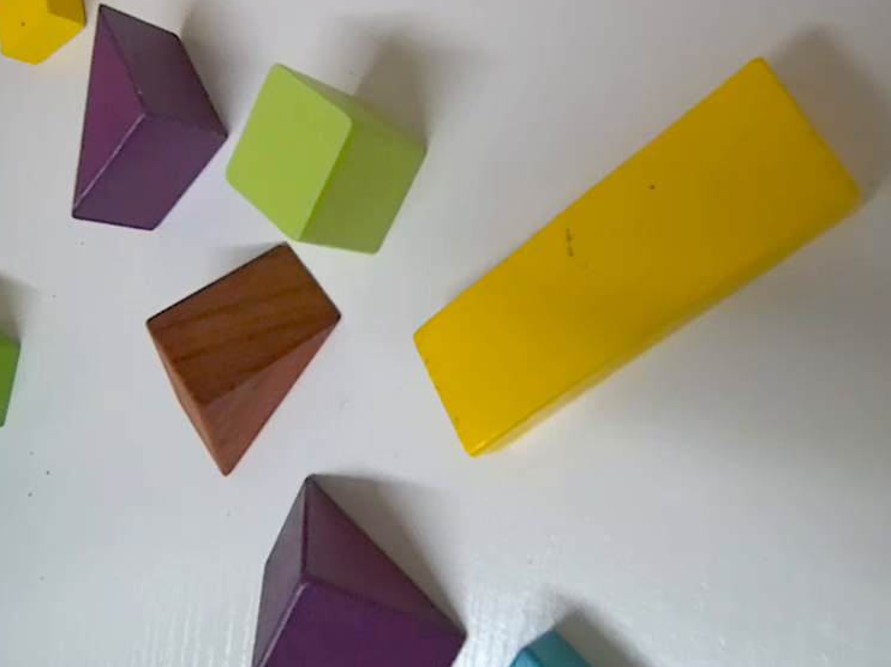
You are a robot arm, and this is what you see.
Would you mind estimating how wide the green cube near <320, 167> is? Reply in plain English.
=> The width of the green cube near <320, 167> is 40 millimetres.
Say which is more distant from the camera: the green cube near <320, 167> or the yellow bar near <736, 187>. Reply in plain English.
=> Between the green cube near <320, 167> and the yellow bar near <736, 187>, the greater distance from the camera belongs to the green cube.
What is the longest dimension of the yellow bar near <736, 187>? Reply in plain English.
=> The longest measurement of the yellow bar near <736, 187> is around 87 millimetres.
